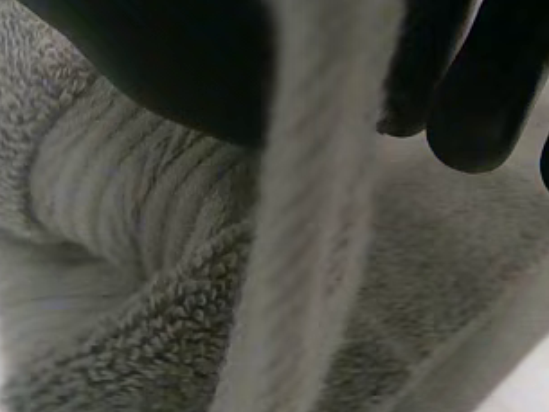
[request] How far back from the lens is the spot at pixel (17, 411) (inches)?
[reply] I'd say 6 in.
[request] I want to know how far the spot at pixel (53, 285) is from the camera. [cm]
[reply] Approximately 18 cm.
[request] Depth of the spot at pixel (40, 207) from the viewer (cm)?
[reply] Depth: 17 cm.
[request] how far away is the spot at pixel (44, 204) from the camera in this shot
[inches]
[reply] Depth: 7 in.
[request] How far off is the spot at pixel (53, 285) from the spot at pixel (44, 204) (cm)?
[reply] 2 cm or so.
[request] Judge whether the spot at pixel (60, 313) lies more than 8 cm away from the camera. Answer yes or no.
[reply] Yes.
